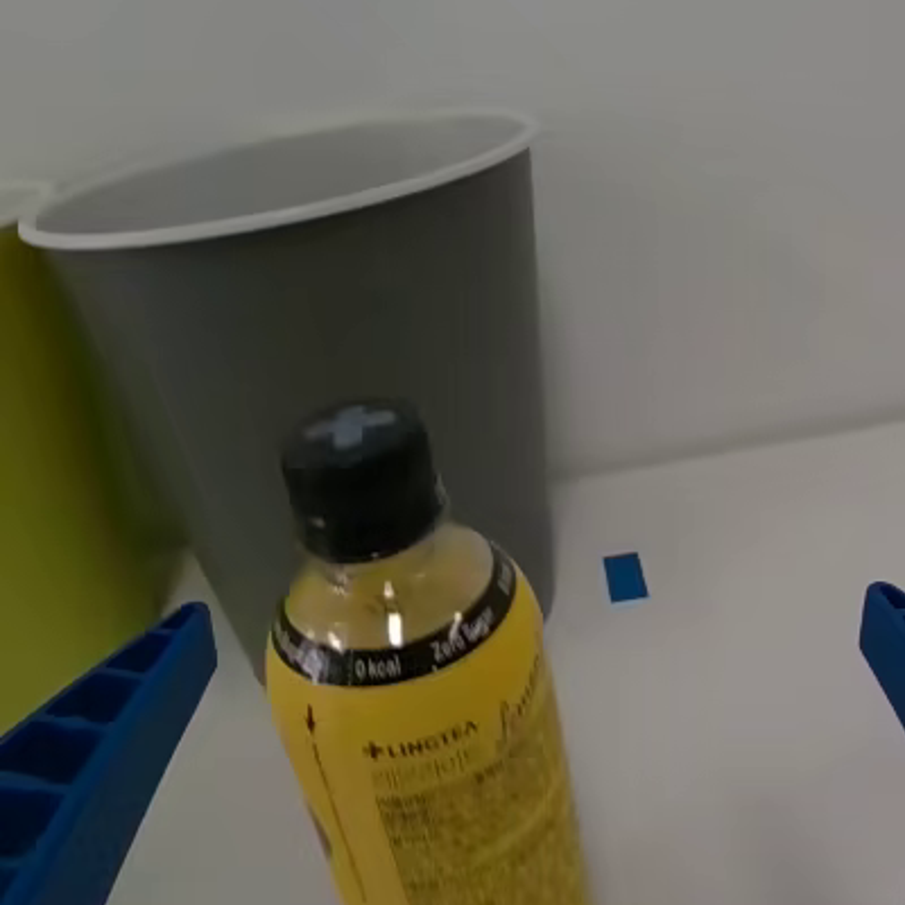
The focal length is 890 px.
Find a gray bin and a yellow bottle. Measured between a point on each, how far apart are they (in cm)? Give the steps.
Gray bin: at (220, 306), depth ≈ 28.3 cm
Yellow bottle: at (412, 688), depth ≈ 17.2 cm
Offset across the image ≈ 11.2 cm
Depth offset = 28.3 - 17.2 = 11.1 cm
Straight-line distance = √(offset across the image² + depth offset²) = √(11.2² + 11.1²) = 15.8 cm
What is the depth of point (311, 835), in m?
0.334
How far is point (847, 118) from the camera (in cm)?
47.3
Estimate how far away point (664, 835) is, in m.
0.314
